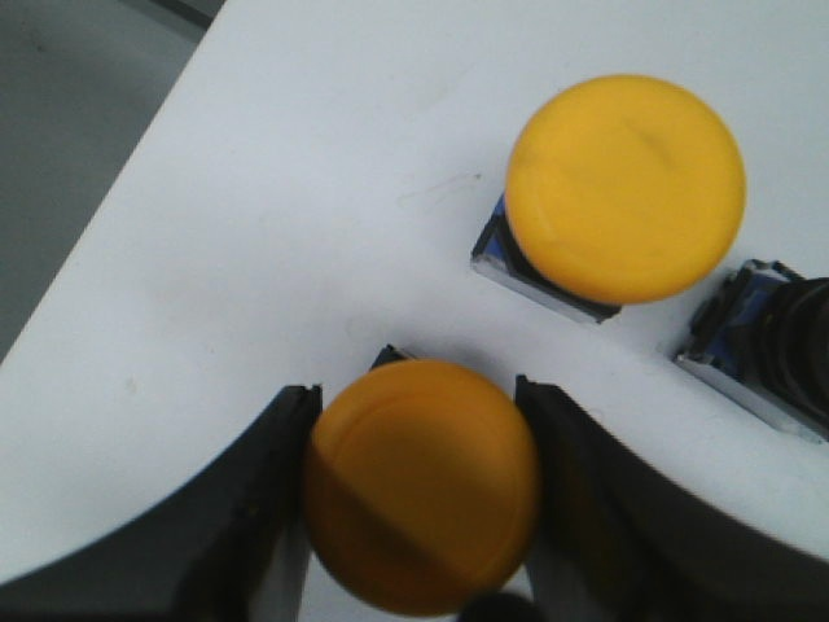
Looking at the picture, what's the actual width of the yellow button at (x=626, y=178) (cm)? around 3.8 centimeters
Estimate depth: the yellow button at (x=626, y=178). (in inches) around 4.0 inches
